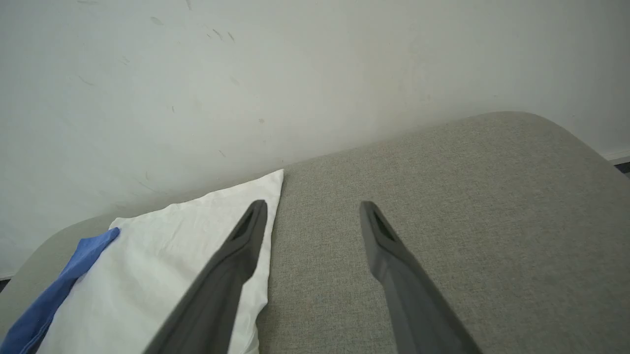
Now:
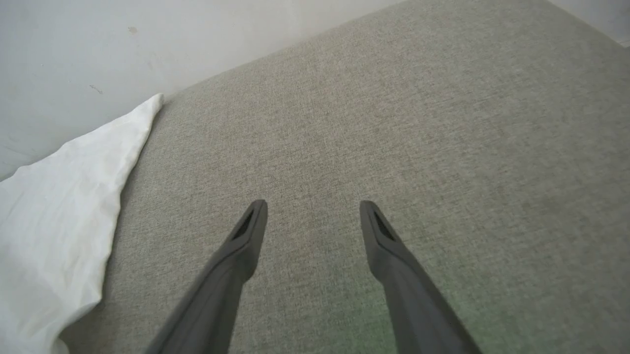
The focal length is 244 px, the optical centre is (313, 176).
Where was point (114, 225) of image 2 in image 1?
[269, 256]
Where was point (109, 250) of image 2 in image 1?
[268, 272]
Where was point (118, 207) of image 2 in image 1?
[270, 245]
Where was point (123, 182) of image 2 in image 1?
[271, 228]
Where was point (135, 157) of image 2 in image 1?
[275, 213]
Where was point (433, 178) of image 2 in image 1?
[478, 255]
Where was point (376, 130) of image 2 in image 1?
[441, 219]
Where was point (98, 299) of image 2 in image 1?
[266, 301]
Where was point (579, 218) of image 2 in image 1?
[566, 289]
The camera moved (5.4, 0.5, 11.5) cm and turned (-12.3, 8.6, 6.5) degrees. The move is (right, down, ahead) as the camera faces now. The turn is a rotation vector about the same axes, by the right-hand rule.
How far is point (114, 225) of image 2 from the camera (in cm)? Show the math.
Match in image 1: (269, 256)
Lens distortion: small
Corrected for the turn = (269, 256) rotated by (12.3, -8.6, -6.5) degrees = (239, 209)
Shift in x = 239 - 114 = 125 px
Pixels from centre = 239 - 313 = -74 px
Depth = (focal length × move right - pixels from centre × move ahead) / shift = (244 × 5.4 - (-74) × 11.5) / 125 = (1317.6 - (-851)) / 125 = 2168.6 / 125 = 17.3 cm
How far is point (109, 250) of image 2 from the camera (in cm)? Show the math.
Match in image 1: (268, 272)
Lens distortion: small
Corrected for the turn = (268, 272) rotated by (12.3, -8.6, -6.5) degrees = (241, 224)
Shift in x = 241 - 109 = 132 px
Pixels from centre = 241 - 313 = -72 px
Depth = (focal length × move right - pixels from centre × move ahead) / shift = (244 × 5.4 - (-72) × 11.5) / 132 = (1317.6 - (-828)) / 132 = 2145.6 / 132 = 16.3 cm
